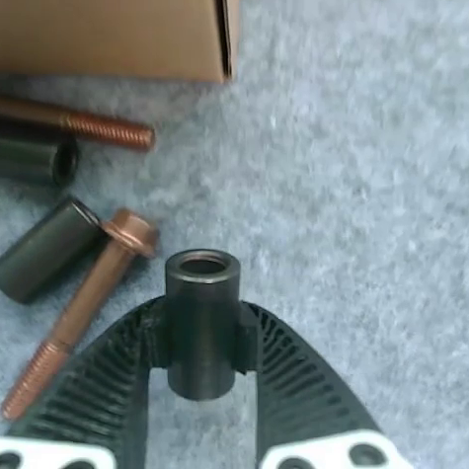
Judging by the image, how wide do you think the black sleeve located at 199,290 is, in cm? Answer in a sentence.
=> The estimated width of the black sleeve located at 199,290 is 1.7 centimeters.
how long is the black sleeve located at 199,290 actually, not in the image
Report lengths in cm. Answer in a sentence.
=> Based on the photo, the length of the black sleeve located at 199,290 is estimated at 3.8 centimeters.
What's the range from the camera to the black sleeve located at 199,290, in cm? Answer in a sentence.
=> The depth of the black sleeve located at 199,290 is 10.4 centimeters.
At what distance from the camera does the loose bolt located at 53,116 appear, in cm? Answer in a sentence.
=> The z-distance from the camera to the loose bolt located at 53,116 is 15.0 centimeters.
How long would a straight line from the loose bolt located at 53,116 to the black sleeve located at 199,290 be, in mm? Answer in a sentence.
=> The Euclidean distance from the loose bolt located at 53,116 to the black sleeve located at 199,290 measures 89 millimeters.
